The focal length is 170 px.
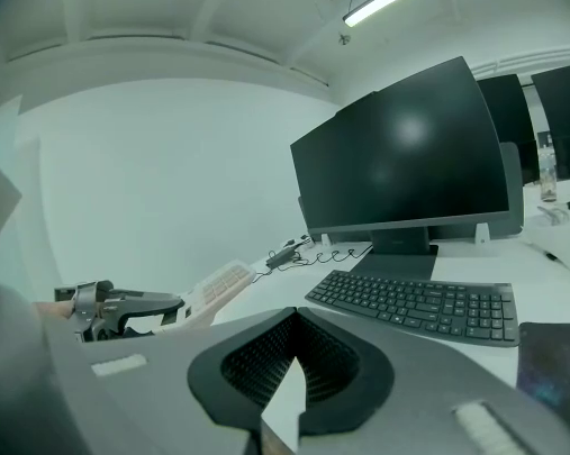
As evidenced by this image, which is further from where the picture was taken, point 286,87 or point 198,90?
point 286,87

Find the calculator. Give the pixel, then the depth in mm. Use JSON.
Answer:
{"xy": [213, 283], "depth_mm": 226}

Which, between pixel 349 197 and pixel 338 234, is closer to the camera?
pixel 349 197

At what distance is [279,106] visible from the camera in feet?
5.86

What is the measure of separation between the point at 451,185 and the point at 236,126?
170.0cm

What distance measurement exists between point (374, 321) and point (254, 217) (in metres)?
1.29

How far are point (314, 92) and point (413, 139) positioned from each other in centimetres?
280.2

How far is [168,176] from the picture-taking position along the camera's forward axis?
1113 millimetres

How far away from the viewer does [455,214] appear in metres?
0.22

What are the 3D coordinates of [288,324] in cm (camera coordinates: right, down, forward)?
(0.1, 5.9, 9.5)

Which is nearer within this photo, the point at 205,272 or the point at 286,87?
the point at 205,272

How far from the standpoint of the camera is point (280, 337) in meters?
0.09

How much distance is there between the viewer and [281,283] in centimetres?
52.4

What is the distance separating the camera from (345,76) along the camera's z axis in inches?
90.56

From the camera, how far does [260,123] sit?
5.268 ft

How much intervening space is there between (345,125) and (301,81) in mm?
2678

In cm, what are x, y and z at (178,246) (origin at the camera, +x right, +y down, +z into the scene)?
(-75.4, 13.3, 110.4)

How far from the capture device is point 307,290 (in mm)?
432
